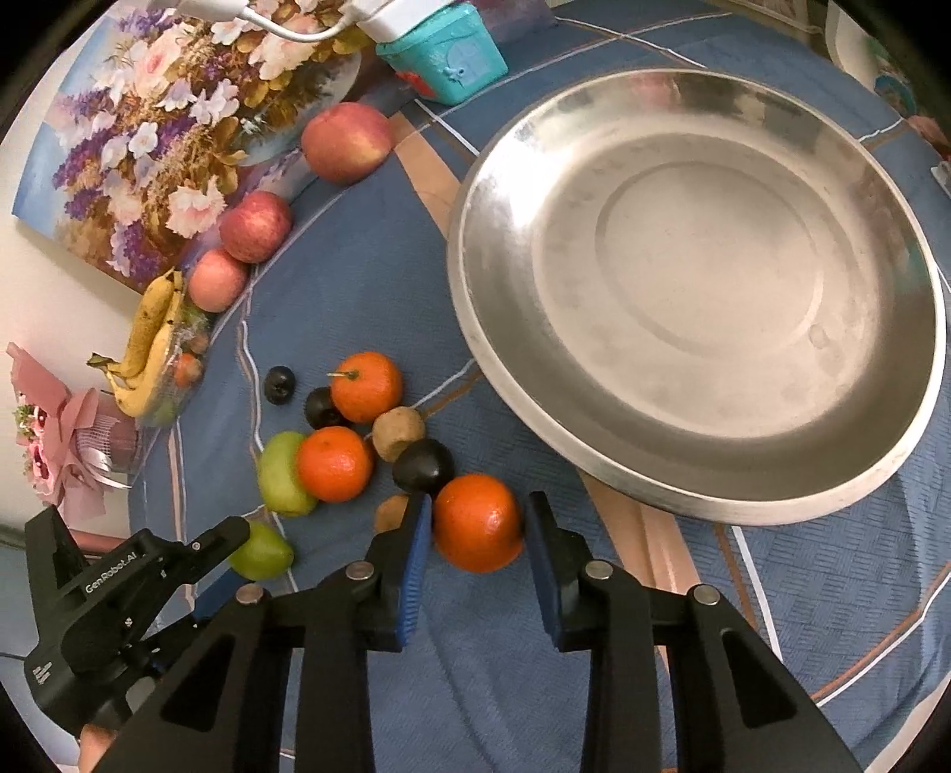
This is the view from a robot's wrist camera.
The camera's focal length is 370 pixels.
the brown fruit at column 399, row 433 width ... 1 inch
the brown fruit at column 399, row 433 depth from viewpoint ... 6 inches
nearest pick (the big metal plate at column 702, row 488, the dark plum at column 424, row 465) ... The big metal plate
dist the brown fruit at column 399, row 433 to the big metal plate at column 702, row 488 ... 5 inches
